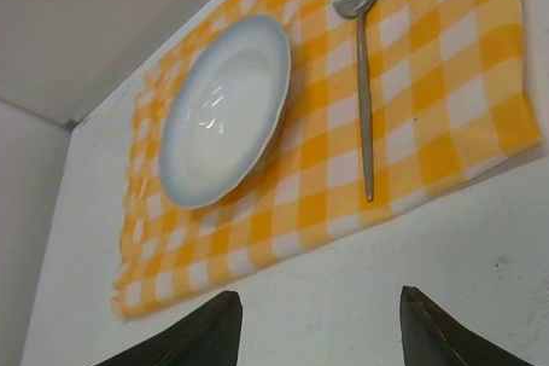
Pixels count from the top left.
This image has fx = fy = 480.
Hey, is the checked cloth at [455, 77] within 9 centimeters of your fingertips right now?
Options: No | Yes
No
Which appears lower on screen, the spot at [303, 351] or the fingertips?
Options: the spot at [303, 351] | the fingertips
the spot at [303, 351]
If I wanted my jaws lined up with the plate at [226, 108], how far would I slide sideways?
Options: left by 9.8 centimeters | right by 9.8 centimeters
left by 9.8 centimeters
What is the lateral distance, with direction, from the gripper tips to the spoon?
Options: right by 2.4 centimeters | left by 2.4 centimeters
right by 2.4 centimeters
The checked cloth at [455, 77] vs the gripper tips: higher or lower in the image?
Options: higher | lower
higher
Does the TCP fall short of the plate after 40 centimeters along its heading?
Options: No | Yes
No
